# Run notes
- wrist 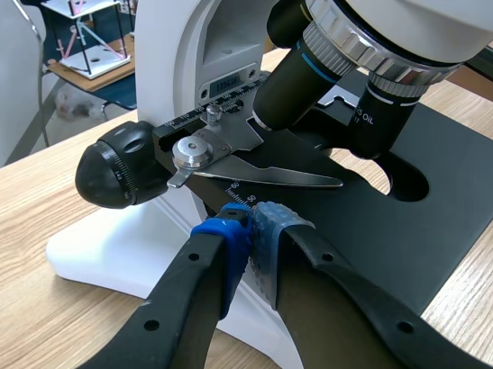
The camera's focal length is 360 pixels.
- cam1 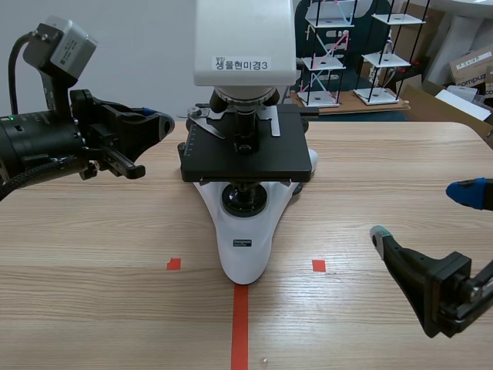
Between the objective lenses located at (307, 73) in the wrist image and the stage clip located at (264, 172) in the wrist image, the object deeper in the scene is the stage clip.
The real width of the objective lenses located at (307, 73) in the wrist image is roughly 20 millimetres.
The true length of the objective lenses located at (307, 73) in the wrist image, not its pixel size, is 43 millimetres.
